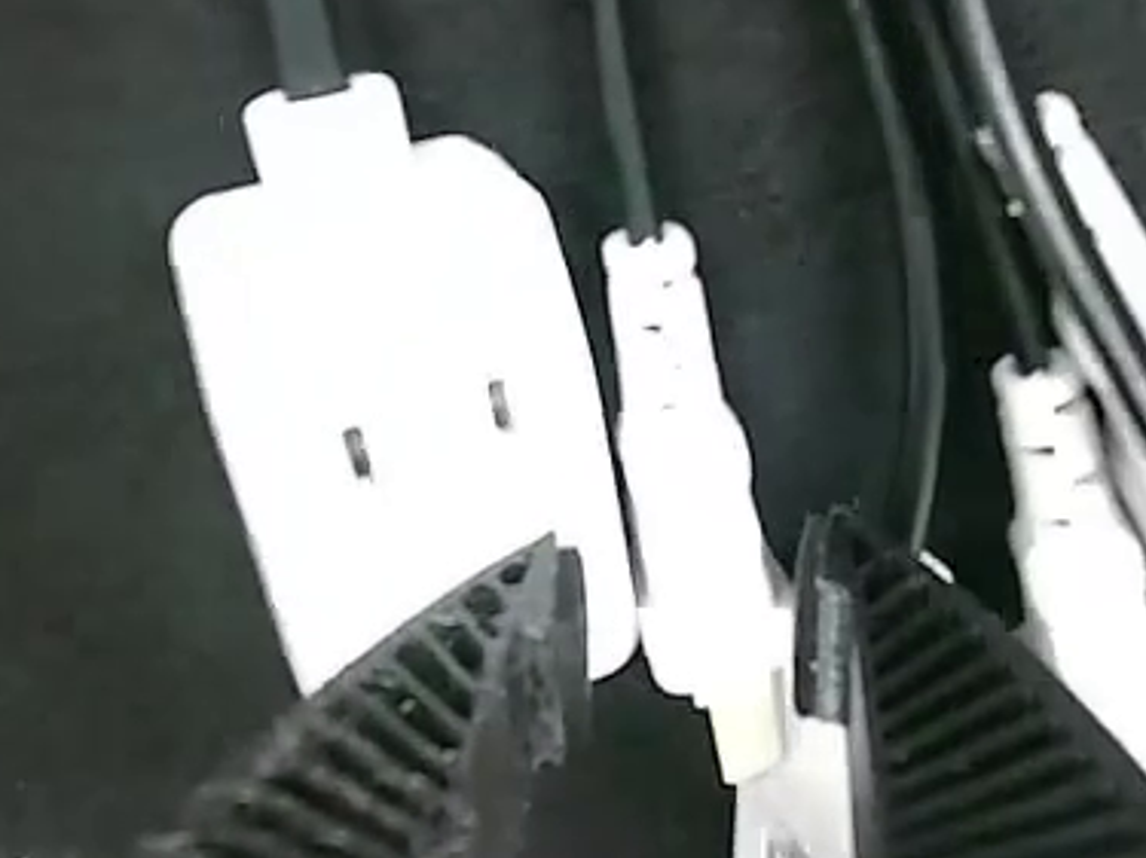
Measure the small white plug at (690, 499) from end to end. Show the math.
Actual size ≈ 5.3 cm
Opposite edges: (639, 243), (746, 776)
Size in the image = √((746 - 639)² + (776 - 243)²) = 544 px
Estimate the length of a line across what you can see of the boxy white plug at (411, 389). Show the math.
Actual size ≈ 3.4 cm
Opposite edges: (215, 437), (587, 348)
Size in the image = √((587 - 215)² + (437 - 348)²) = 382 px
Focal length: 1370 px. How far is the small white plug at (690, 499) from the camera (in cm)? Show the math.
Distance = focal length · actual size / size in the image = 1370 · 5.3 / 544 = 13.3 cm
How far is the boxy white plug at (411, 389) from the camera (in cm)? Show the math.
Distance = focal length · actual size / size in the image = 1370 · 3.4 / 382 = 12.2 cm
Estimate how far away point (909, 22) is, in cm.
11.6
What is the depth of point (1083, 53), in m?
0.119
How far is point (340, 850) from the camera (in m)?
0.092
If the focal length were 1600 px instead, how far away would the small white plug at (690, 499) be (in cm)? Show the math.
Distance = focal length · actual size / size in the image = 1600 · 5.3 / 544 = 15.6 cm
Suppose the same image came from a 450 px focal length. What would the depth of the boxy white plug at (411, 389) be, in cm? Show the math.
Distance = focal length · actual size / size in the image = 450 · 3.4 / 382 = 4.0 cm
